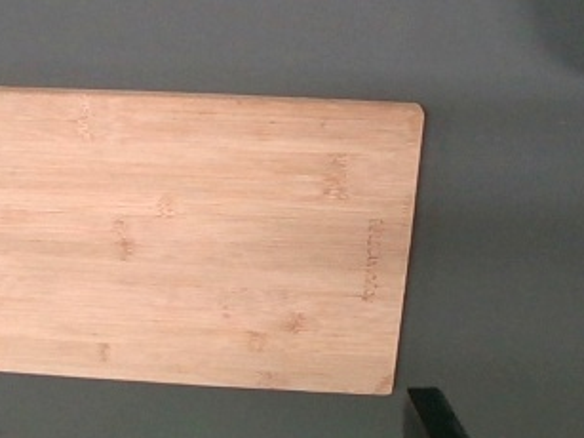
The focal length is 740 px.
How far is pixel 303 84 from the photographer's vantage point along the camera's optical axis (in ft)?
1.699

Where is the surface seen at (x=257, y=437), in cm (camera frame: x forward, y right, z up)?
(64.0, -3.0, -18.3)

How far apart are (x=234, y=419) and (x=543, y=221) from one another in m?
0.296

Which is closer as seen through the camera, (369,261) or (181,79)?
(181,79)

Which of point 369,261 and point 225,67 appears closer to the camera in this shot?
point 225,67

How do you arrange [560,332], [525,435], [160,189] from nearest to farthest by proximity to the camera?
1. [160,189]
2. [560,332]
3. [525,435]

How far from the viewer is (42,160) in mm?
529

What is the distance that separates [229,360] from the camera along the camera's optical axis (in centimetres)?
59.8

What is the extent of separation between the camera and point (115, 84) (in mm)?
517

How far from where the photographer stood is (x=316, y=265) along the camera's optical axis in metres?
0.563

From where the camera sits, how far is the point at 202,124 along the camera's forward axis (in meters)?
0.518

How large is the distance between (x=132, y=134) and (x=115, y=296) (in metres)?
0.134

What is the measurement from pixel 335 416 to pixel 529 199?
0.238 m

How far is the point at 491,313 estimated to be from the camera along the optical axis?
1.940 ft

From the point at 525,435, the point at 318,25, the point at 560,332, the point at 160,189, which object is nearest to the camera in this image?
the point at 318,25

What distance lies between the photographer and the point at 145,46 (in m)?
0.507

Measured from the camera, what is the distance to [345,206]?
543 mm

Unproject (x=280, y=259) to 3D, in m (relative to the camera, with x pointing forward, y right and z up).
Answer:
(0.561, -0.010, -0.030)

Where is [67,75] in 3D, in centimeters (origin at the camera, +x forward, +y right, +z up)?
(51.5, -16.2, 10.3)

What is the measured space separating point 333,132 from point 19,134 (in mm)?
227

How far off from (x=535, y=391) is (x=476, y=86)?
259mm

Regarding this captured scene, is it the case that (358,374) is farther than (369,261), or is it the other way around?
(358,374)

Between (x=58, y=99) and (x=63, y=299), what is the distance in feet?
0.533
